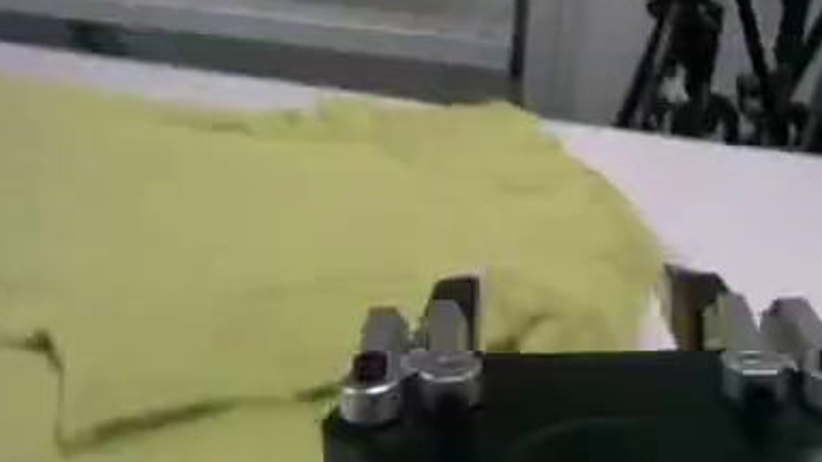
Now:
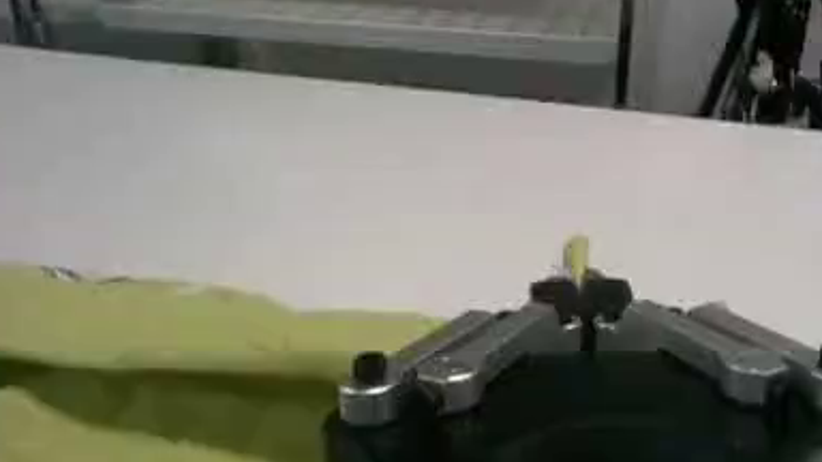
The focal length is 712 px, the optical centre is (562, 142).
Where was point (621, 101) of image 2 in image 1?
[521, 108]
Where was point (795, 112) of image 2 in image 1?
[709, 128]
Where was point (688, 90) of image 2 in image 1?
[606, 104]
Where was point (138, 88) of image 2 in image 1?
out of view
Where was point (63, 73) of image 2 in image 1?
out of view
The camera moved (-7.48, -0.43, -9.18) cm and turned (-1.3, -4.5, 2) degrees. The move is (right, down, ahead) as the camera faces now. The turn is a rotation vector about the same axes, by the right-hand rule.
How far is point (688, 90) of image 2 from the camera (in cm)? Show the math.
Same point in image 1: (606, 104)
Lens distortion: small
With the camera's turn undone = (606, 104) rotated by (1.3, 4.5, -2) degrees = (661, 85)
Parallax in x = 661 - 688 = -27 px
Pixels from centre = 661 - 562 = 99 px
Depth = (focal length * move right - pixels from centre * move ahead) / parallax = (712 * (-7.48) - 99 * (-9.18)) / (-27) = (-5325.76 - (-908.82)) / (-27) = -4416.94 / (-27) = 163.6 cm
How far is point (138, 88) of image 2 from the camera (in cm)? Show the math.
Same point in image 1: out of view, so can't triangulate
Estimated depth ≈ 64.4 cm
